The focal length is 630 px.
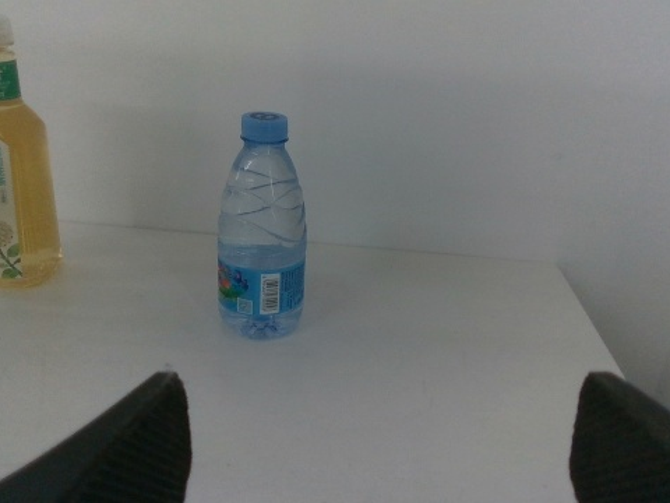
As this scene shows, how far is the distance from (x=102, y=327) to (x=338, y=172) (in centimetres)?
27.0

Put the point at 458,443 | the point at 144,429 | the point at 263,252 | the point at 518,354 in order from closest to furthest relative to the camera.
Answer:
the point at 144,429 < the point at 458,443 < the point at 263,252 < the point at 518,354

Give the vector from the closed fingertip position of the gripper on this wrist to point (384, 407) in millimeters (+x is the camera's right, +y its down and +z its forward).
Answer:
(24, 73, 305)

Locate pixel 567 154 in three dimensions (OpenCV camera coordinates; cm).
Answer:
(22.5, -9.4, 60.9)

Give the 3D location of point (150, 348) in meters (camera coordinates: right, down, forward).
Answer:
(-0.133, 0.070, 0.457)

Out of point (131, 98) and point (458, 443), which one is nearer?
point (458, 443)

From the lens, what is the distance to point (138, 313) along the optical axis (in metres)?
0.500

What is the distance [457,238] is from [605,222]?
14.8cm

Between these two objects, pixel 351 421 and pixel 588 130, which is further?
pixel 588 130

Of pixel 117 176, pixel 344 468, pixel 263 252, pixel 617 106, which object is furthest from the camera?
pixel 117 176

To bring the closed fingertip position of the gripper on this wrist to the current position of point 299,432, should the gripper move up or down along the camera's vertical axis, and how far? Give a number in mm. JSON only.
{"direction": "down", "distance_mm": 80}

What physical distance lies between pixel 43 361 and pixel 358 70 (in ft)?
1.176

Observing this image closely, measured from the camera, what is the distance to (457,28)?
564 millimetres

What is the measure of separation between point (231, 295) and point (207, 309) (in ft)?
0.176

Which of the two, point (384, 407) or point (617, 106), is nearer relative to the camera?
point (384, 407)

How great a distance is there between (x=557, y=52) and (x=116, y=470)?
57.4 centimetres

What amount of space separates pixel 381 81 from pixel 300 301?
9.03 inches

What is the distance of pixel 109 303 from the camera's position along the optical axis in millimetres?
510

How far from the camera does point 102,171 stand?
64.0 centimetres

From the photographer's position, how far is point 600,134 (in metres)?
0.598

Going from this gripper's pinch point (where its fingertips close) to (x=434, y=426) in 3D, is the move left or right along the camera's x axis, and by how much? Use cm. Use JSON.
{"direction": "right", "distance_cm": 5.6}

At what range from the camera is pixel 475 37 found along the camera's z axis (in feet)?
1.858

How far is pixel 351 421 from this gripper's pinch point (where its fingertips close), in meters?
0.298

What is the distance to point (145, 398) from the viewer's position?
0.102 metres

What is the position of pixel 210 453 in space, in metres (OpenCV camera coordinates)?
(-0.072, 0.117, 0.368)

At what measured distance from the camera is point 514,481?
37.3 cm

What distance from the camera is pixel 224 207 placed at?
456 mm
